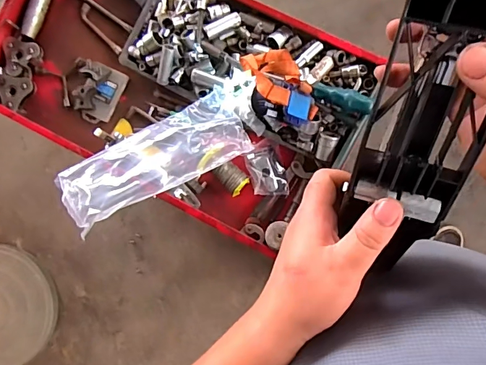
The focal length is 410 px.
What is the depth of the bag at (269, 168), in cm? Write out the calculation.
Opposite edges: (258, 142), (276, 196)
True size: about 9.7 cm
Size in pixels = sqrt((276 - 258)^2 + (196 - 142)^2) = 57 px
Distance from the camera = focal length * true size / size in pixels = 410 * 9.7 / 57 = 69.8 cm
